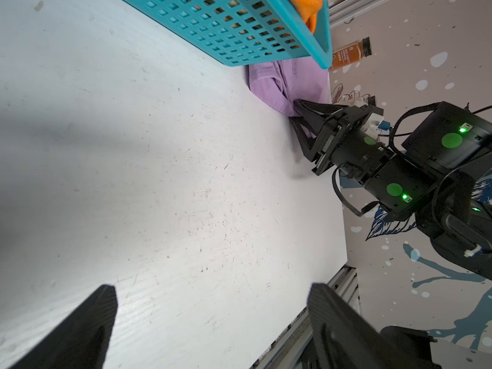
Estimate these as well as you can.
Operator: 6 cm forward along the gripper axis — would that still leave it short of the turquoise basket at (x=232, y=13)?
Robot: Yes
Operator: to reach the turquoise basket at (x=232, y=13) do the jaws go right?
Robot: Yes
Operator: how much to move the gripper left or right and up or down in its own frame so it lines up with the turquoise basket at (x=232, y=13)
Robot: Right by 1.3 cm, then up by 10.9 cm
